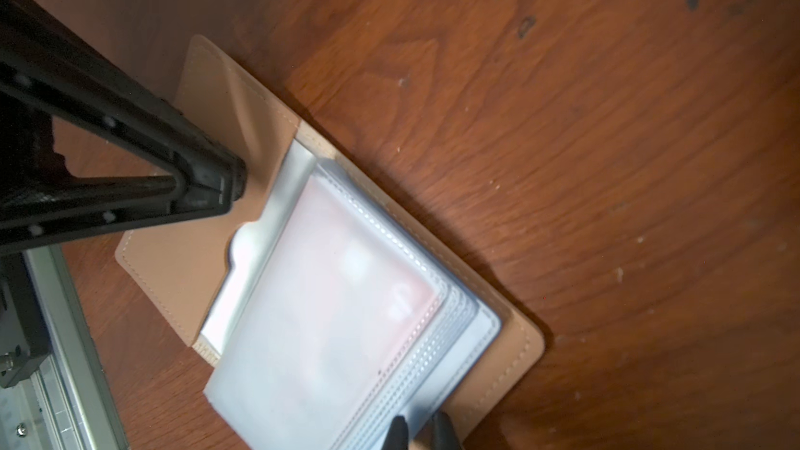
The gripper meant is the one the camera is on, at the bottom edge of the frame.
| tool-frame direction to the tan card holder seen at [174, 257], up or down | up |
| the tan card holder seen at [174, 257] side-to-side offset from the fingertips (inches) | left by 4 |
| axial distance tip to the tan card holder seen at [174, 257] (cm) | 6 |
